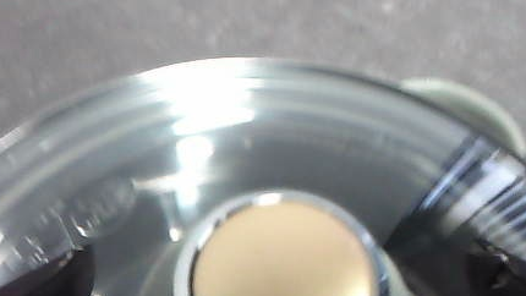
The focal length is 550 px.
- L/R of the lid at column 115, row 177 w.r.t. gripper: left
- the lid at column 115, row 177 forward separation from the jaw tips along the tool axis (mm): 82
